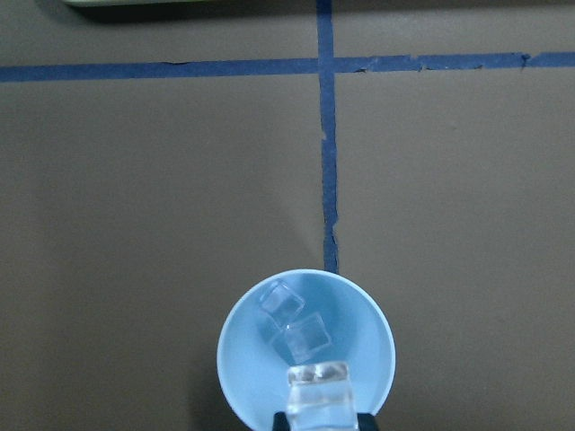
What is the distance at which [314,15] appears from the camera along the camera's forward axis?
0.860 ft

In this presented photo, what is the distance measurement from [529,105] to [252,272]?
8.08 inches

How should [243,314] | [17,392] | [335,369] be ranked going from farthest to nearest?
1. [17,392]
2. [243,314]
3. [335,369]

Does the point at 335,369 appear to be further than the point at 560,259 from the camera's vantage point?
No

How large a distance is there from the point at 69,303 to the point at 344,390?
0.188 metres

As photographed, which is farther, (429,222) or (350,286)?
(429,222)

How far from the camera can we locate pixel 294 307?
0.825ft

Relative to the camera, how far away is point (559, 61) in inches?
10.35

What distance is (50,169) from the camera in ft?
0.855

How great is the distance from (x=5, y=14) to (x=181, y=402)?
0.269 m

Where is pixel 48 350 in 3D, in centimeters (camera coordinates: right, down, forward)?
(-15.0, 8.6, 26.0)

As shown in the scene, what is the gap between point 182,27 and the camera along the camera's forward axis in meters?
0.261

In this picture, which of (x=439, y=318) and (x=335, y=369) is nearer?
(x=335, y=369)

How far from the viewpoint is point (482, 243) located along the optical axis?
0.262 metres

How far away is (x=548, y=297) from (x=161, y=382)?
0.821 feet

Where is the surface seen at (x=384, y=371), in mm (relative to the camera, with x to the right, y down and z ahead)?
(43, 70, 184)

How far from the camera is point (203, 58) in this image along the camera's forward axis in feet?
0.858

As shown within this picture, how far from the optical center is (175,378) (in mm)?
260

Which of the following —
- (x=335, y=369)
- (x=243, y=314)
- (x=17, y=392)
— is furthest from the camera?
(x=17, y=392)

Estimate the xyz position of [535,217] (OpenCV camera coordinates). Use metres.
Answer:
(0.156, 0.002, 0.263)

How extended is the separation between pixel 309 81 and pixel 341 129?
0.121 feet

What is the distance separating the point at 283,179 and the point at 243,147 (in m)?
0.032

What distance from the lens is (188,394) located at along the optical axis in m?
0.260
